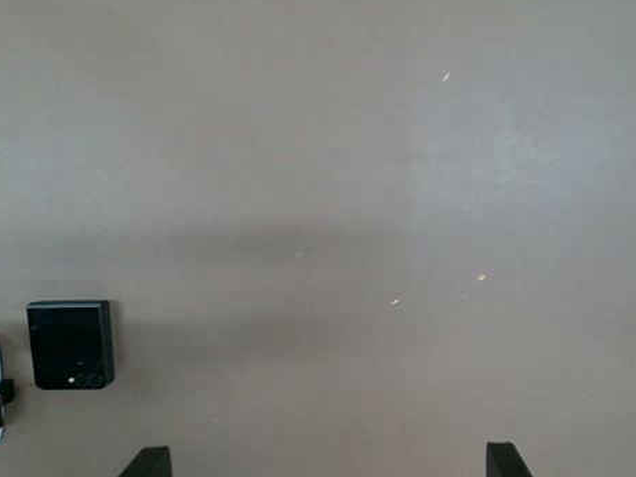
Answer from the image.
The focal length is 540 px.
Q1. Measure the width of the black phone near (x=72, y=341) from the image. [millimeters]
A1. Around 75 millimeters

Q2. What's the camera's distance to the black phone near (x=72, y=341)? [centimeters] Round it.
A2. Around 49 centimeters

